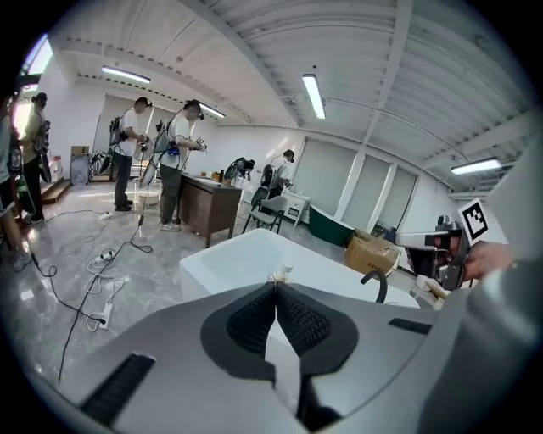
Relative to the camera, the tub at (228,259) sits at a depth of 0.72 meters.
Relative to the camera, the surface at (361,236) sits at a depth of 2.48 meters.
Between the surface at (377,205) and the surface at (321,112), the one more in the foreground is the surface at (321,112).
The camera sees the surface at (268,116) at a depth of 3.50 meters.
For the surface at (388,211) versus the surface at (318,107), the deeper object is the surface at (388,211).
